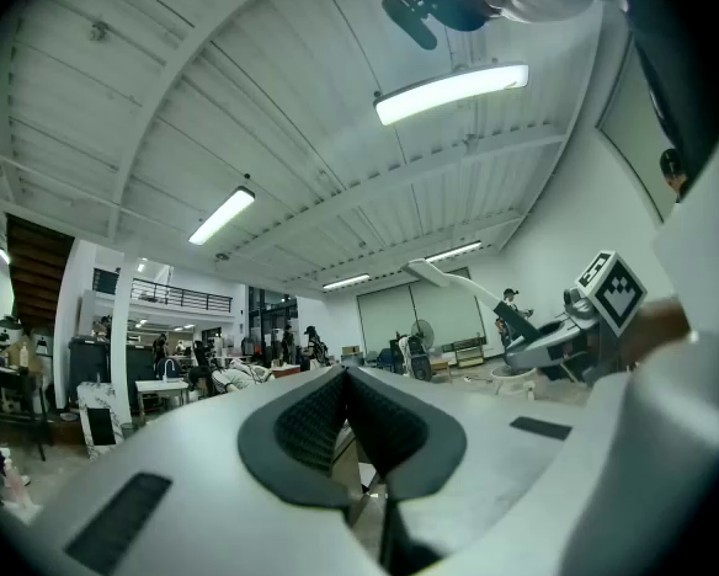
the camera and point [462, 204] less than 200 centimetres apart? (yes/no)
no
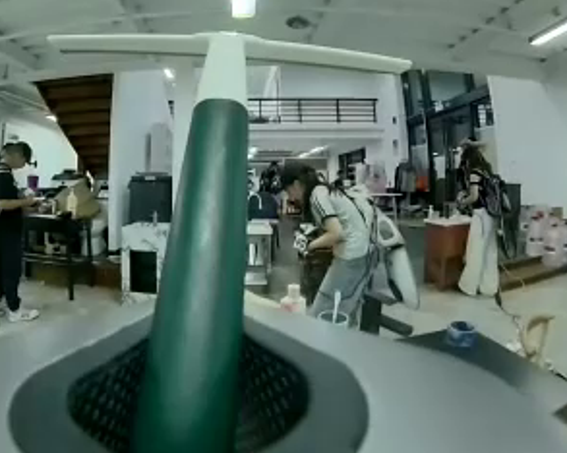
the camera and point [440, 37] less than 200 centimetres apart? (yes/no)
no
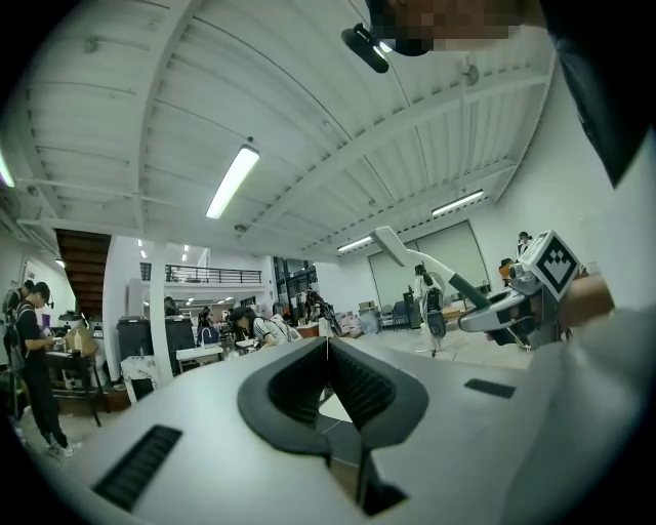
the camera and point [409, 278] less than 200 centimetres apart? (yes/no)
no
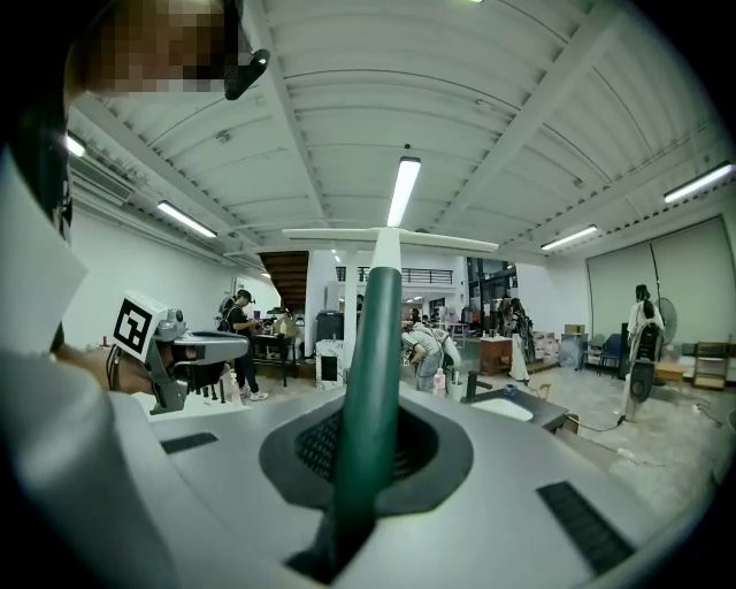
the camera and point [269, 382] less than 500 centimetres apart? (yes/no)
yes
